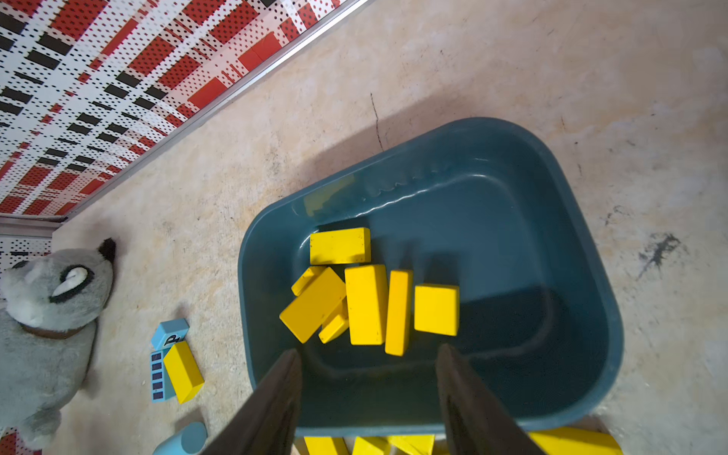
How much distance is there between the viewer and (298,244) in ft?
0.89

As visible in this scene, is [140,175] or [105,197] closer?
[140,175]

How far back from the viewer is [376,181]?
20.8 centimetres

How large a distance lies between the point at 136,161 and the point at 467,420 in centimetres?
62.0

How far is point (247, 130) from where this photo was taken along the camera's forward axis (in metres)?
0.34

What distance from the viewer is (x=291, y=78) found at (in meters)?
0.32

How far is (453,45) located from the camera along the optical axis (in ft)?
0.78

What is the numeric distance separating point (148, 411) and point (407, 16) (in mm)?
567

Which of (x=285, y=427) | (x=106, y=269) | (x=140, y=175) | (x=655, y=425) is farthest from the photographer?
(x=140, y=175)

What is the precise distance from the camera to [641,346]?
0.17 metres

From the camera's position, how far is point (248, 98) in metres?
0.35

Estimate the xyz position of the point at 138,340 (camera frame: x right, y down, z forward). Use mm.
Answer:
(-338, 157, 387)

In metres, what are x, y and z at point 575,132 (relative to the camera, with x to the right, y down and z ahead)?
(0.159, -0.066, 0.191)

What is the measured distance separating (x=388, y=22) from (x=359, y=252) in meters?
0.23

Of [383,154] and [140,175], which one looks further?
[140,175]

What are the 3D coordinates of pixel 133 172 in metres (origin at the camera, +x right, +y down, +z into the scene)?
(-0.411, -0.092, 0.456)

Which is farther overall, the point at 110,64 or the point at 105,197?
the point at 105,197

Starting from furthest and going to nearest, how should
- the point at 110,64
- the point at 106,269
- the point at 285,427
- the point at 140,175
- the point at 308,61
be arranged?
1. the point at 140,175
2. the point at 106,269
3. the point at 110,64
4. the point at 308,61
5. the point at 285,427

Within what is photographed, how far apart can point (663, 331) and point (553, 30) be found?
0.22 metres

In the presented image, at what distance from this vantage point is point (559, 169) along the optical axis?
138 mm

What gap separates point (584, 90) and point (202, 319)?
0.46m

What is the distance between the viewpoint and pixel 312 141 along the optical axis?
0.29 m

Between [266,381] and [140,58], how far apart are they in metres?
0.45
